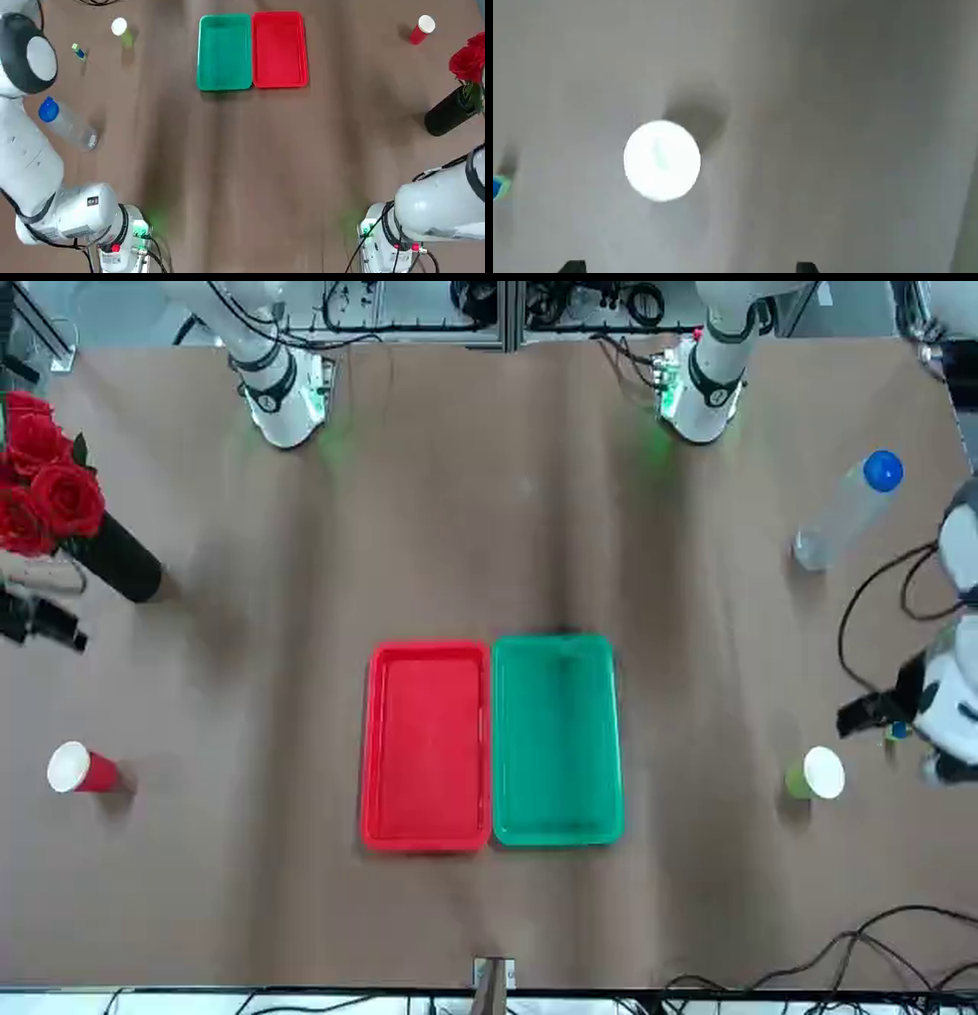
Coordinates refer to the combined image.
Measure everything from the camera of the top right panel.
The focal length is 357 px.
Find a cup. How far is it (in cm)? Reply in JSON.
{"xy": [662, 159], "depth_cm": 33.8}
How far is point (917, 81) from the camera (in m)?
0.406
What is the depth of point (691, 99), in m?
0.422
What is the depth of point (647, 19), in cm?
41.6
